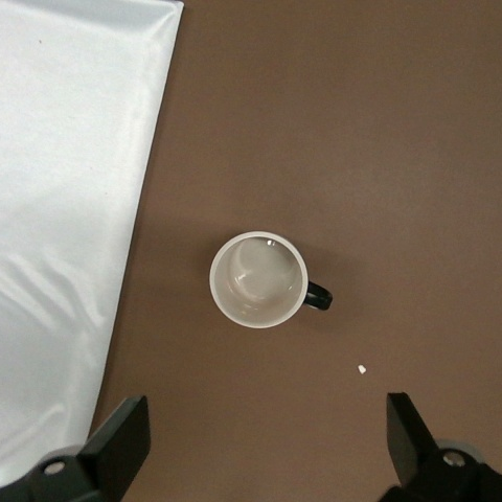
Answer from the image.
(1) Before grasping the mug, should you move the gripper right?
1. Yes
2. No
Solution: 2
(2) What's the camera depth reading for the mug?
1. 47.7 cm
2. 22.6 cm
3. 10.7 cm
4. 100.6 cm
Solution: 1
